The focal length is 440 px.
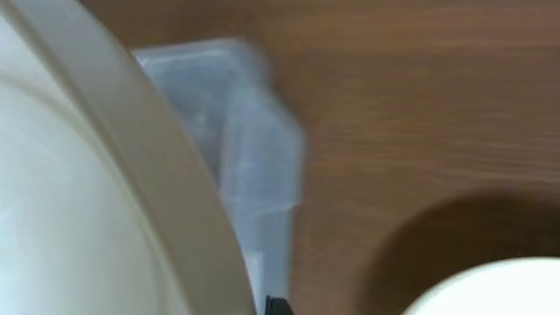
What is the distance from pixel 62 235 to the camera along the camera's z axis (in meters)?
0.114

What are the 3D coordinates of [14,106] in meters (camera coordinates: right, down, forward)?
(-0.068, -0.013, 0.105)

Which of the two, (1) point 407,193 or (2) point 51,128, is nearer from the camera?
(2) point 51,128

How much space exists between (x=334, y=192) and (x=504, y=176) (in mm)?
121

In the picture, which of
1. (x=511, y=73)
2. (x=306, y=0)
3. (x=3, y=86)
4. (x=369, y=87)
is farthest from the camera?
(x=306, y=0)

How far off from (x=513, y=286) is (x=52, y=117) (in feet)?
0.943

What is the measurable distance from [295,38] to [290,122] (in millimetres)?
77

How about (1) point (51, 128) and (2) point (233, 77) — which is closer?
(1) point (51, 128)

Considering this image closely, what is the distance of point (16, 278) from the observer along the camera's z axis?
12.3 centimetres

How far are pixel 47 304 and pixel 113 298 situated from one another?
25mm

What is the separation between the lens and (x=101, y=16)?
48.4 centimetres

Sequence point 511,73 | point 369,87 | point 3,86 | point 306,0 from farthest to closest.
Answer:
point 306,0
point 369,87
point 511,73
point 3,86

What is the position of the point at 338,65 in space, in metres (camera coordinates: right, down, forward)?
(0.048, -0.077, 0.372)

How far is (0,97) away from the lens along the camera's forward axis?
4.13 inches

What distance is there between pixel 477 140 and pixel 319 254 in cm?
14.5

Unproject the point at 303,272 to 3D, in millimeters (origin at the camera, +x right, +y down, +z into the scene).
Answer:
(19, 94, 358)

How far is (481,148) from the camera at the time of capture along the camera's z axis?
32.4cm

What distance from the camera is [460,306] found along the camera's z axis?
0.291 metres

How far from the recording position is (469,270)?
1.035 feet

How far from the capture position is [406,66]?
0.351m

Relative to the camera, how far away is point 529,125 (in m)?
0.315

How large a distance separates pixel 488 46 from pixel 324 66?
0.400ft

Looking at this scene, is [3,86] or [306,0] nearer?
[3,86]
